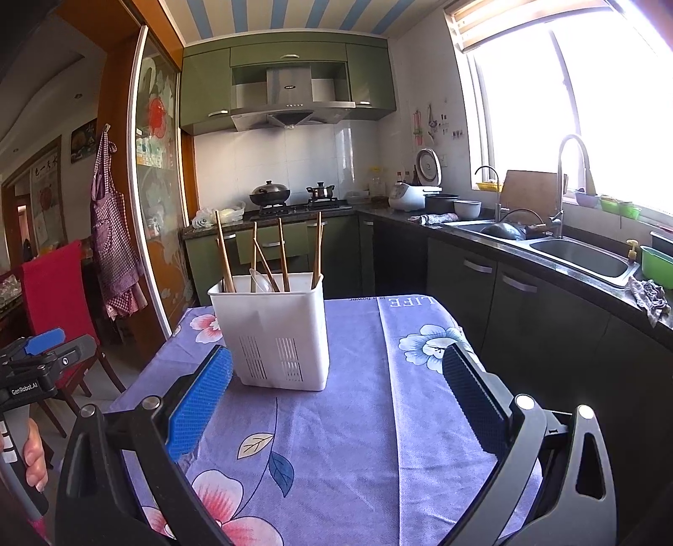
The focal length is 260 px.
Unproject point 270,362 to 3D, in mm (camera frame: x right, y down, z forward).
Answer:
(-86, 114, 327)

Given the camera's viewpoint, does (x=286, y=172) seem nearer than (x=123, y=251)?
No

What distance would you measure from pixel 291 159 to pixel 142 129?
1.36 meters

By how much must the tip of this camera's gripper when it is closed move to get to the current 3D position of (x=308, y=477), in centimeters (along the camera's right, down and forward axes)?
(-2.8, 17.3, 8.2)

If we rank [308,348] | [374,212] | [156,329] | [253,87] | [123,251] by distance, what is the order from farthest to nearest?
[253,87], [374,212], [156,329], [123,251], [308,348]

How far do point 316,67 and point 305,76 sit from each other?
0.503 ft

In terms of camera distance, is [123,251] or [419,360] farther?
[123,251]

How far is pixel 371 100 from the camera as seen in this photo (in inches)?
68.11

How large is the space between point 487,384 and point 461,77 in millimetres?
1829

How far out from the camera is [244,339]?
12.46 inches

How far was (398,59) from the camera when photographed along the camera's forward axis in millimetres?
1558

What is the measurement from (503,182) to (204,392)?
62.83 inches

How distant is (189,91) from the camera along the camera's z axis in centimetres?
137.4

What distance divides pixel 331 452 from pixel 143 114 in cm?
169.5

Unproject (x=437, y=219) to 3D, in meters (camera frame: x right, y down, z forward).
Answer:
(0.460, -0.259, 1.075)

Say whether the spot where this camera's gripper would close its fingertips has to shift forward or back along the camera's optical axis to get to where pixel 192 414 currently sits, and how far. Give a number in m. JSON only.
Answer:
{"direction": "back", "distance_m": 0.057}

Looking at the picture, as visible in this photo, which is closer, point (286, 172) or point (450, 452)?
point (450, 452)

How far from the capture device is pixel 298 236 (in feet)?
5.57

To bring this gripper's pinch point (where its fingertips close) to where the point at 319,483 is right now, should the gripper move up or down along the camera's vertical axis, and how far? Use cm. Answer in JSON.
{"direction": "down", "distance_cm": 17.5}

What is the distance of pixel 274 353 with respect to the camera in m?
0.32

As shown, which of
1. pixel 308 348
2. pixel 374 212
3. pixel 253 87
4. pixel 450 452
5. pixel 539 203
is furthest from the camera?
pixel 253 87

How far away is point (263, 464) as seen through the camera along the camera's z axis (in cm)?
22.6

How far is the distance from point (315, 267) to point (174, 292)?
4.722ft

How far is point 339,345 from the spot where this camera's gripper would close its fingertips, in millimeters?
326

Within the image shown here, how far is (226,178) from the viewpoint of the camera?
2.01 metres

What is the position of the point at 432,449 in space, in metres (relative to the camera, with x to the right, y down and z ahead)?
(0.109, 0.192, 0.227)

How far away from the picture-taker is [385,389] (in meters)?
0.33
